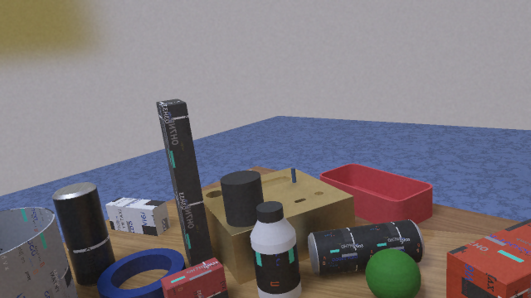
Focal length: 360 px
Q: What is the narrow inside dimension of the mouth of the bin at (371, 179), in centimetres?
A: 8.5 cm
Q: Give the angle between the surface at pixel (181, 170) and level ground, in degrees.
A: 90 degrees
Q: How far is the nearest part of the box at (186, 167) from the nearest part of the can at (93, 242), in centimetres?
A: 9.7 cm
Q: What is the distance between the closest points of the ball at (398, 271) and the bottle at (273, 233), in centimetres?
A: 7.4 cm
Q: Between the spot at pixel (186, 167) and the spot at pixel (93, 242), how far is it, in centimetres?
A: 16.6 cm
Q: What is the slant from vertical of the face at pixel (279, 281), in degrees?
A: 0 degrees
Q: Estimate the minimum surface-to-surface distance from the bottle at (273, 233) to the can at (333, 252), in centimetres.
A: 1.9 cm
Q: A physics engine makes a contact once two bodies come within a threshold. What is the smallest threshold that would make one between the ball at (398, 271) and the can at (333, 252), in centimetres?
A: 1.1 cm
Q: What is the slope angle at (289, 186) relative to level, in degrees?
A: 2 degrees
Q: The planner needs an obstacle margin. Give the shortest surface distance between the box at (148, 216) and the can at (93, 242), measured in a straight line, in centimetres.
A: 9.0 cm
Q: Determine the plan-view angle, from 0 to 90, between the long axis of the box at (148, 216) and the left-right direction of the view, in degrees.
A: 25 degrees
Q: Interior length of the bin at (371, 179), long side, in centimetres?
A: 17.6 cm
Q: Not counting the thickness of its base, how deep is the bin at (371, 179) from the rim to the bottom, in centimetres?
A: 4.5 cm
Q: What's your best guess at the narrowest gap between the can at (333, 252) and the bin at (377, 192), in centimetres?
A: 4.6 cm
